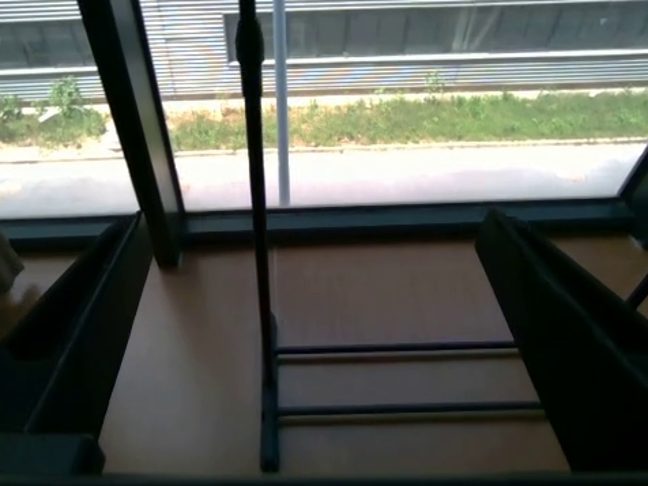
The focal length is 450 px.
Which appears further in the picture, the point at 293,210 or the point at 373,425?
the point at 293,210

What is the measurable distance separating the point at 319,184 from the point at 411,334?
0.570 meters

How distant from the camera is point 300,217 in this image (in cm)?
139.5

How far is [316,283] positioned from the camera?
1.215 m

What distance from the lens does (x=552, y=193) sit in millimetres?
1537

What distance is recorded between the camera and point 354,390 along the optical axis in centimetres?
99.4

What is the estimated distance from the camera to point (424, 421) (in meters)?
0.953

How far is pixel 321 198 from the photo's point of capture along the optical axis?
1.457 meters

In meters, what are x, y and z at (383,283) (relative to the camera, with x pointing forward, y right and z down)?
(1.226, 0.157, 0.110)

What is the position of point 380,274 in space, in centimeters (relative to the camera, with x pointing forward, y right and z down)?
(125.5, 15.4, 8.6)

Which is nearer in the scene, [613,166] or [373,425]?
[373,425]

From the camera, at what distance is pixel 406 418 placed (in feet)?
3.140

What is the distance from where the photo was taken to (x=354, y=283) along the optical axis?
4.006 ft

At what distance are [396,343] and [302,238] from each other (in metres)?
0.455

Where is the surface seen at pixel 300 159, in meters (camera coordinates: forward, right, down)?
(1.368, -0.076, -0.256)

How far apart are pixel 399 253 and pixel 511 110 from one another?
0.515 meters

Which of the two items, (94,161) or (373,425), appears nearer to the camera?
(373,425)

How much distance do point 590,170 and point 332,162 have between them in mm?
822

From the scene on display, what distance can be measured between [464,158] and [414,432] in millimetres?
859

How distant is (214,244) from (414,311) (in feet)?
2.098

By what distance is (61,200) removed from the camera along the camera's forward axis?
1.347 m
